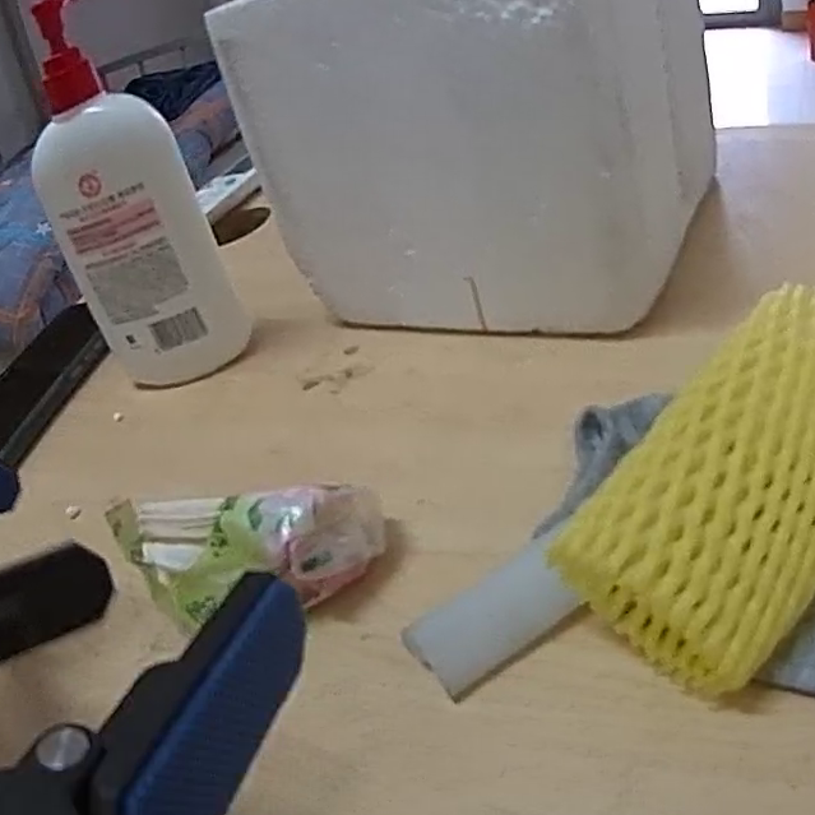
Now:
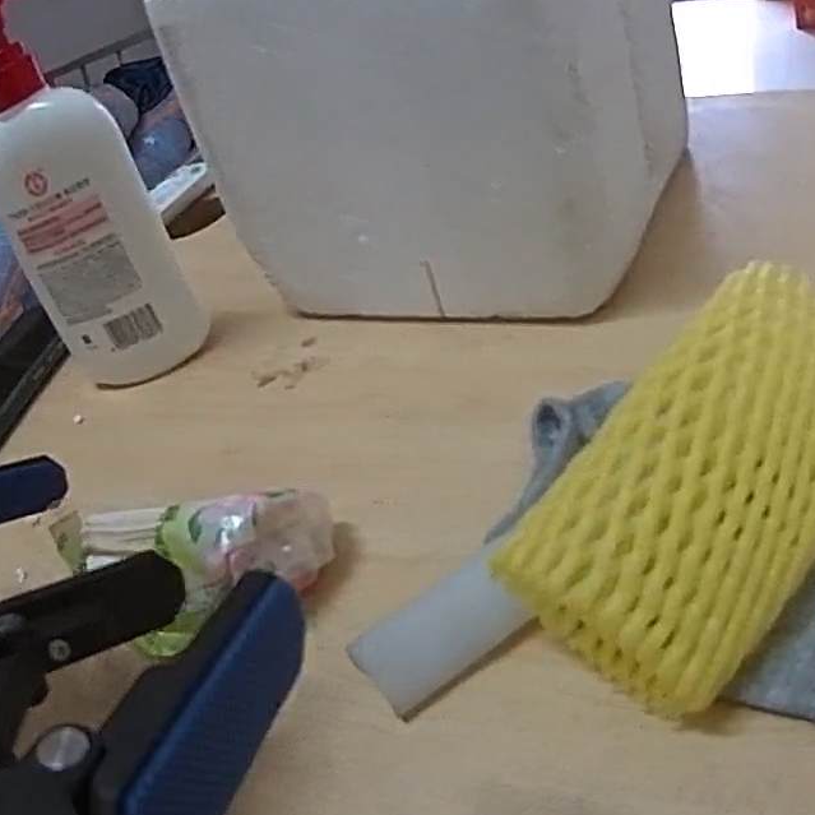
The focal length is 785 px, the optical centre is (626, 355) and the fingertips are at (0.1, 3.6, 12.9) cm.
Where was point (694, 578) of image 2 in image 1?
[736, 566]
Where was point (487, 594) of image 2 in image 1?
[537, 584]
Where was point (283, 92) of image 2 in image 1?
[340, 109]
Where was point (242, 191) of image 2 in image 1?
[293, 203]
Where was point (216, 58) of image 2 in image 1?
[275, 73]
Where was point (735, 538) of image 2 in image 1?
[772, 532]
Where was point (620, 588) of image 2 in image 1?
[670, 572]
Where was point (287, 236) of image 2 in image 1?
[334, 247]
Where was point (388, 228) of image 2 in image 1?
[435, 244]
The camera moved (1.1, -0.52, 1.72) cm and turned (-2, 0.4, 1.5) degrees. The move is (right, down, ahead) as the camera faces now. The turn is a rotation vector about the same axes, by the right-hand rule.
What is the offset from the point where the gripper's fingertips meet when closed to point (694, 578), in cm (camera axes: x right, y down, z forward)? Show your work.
Match in image 1: (736, 566)
Lens distortion: small
With the camera's turn undone = (736, 566) rotated by (2, -0.4, -1.5) degrees = (735, 534)
Shift in y = 534 − 578 = -44 px
Pixels from centre = 534 − 355 = 179 px
Depth = (focal length × move down − pixels from centre × move ahead) / shift = (785 × (-0.52) − 179 × 1.72) / (-44) = (-408.2 − 307.88) / (-44) = -716.08 / (-44) = 16.3 cm
Right of the camera ≈ 1.5 cm
Down from the camera ≈ 4.8 cm
From the fingertips = (right, down, depth) − fingertips = (1.5, 4.8, 16.3) − (0.1, 3.6, 12.9) = (1.4, 1.2, 3.4) cm
If I closed now, would that point be between the fingertips? no
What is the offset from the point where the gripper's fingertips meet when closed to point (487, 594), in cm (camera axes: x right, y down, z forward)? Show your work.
Match in image 1: (537, 584)
Lens distortion: small
With the camera's turn undone = (537, 584) rotated by (2, -0.4, -1.5) degrees = (538, 557)
Shift in x = 538 − 487 = 51 px
Pixels from centre = 538 − 626 = -88 px
Depth = (focal length × move right − pixels from centre × move ahead) / shift = (785 × 1.1 − (-88) × 1.72) / 51 = (863.5 − (-151.36)) / 51 = 1014.86 / 51 = 19.9 cm
Right of the camera ≈ -3.7 cm
Down from the camera ≈ 6.4 cm
From the fingertips = (right, down, depth) − fingertips = (-3.7, 6.4, 19.9) − (0.1, 3.6, 12.9) = (-3.8, 2.8, 7.0) cm
If I closed now, would that point be between the fingertips? no
